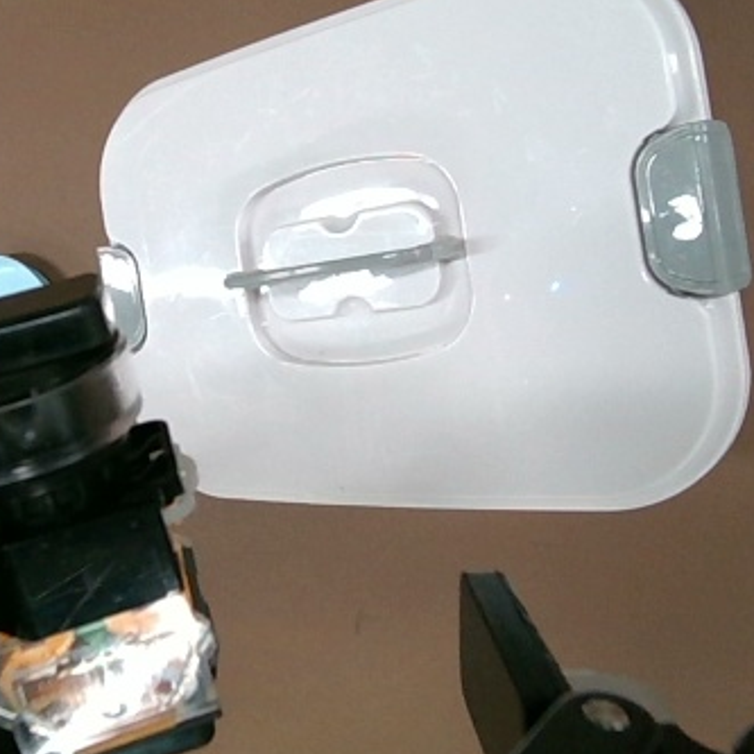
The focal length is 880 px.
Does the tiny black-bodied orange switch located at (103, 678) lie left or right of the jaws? Left.
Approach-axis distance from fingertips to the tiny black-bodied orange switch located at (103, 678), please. 2.6cm.
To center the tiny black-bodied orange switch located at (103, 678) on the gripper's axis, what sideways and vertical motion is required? Left by 2.4cm; down by 3.3cm.
